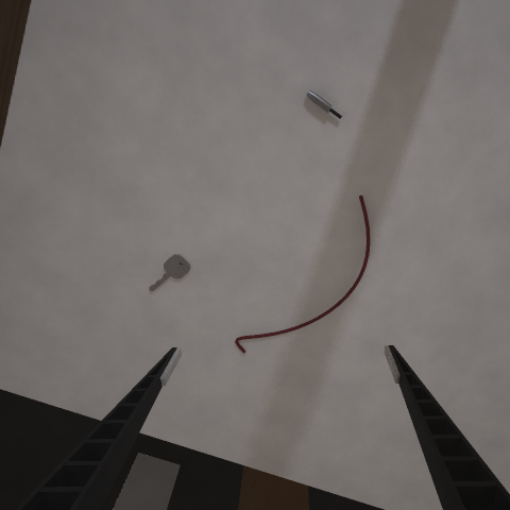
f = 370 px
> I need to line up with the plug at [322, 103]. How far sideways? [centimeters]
2.9 centimeters to the right
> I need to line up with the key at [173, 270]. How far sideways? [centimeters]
13.9 centimeters to the left
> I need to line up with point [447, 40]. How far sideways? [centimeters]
14.9 centimeters to the right
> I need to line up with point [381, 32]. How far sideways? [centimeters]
8.5 centimeters to the right
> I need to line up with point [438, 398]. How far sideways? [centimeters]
19.8 centimeters to the right
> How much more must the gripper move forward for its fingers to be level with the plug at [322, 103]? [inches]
9.3 inches
